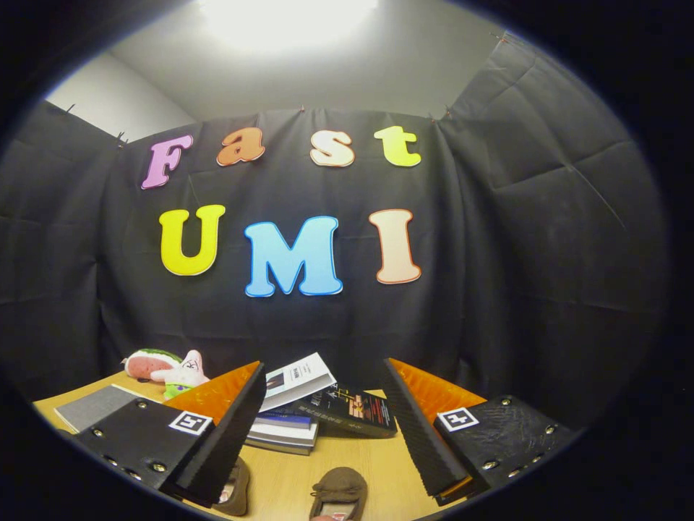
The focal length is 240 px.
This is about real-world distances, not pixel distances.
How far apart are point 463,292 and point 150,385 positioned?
4.174 ft

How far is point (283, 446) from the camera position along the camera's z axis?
1.079 feet

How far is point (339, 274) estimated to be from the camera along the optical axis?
2.778 ft

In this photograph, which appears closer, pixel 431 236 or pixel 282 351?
pixel 282 351

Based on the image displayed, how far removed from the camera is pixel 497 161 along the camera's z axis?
28.58 inches

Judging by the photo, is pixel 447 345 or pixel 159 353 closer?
pixel 159 353

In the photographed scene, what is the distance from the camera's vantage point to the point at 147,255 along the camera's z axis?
801mm

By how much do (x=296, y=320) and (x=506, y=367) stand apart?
0.79m

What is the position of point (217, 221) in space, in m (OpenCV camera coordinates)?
(-0.527, -0.192, 0.858)

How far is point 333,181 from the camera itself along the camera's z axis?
917 mm

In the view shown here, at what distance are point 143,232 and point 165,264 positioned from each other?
26.0 cm

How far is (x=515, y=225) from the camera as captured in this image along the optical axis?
2.231 ft

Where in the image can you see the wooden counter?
[352,453]

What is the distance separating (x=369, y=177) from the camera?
926mm

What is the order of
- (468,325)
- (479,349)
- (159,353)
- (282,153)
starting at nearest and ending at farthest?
(159,353), (479,349), (468,325), (282,153)

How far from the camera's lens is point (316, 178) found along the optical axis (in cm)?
91.6

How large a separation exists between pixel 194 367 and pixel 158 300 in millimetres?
427

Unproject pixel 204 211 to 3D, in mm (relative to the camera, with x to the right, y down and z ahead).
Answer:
(-602, -248, 863)
